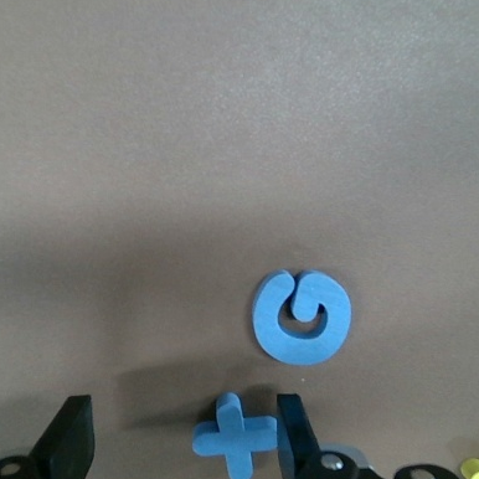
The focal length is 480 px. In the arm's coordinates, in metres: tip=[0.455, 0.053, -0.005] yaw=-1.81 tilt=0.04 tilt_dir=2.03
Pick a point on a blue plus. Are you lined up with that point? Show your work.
Blue plus: pixel (232, 437)
Where the gripper would land: (184, 411)
Offset right in the picture ≈ 0.017 m
Offset up in the picture ≈ -0.006 m
Picture right, in the arm's axes = (cos(yaw), sin(yaw)) = (cos(-1.81), sin(-1.81)) = (-0.237, -0.972)
Picture up, in the arm's axes = (-sin(yaw), cos(yaw)) = (0.972, -0.237)
Move = offset right * picture right + offset up * picture up = 0.017 * (-0.237, -0.972) + (-0.006) * (0.972, -0.237) = (-0.010, -0.015) m
Goal = tip + move = (0.455, 0.053) + (-0.010, -0.015) = (0.445, 0.038) m
Length of the move = sqrt((-0.010)^2 + (-0.015)^2) = 0.018 m
Lined up (within 0.02 m)? 0.018 < 0.02, so yes
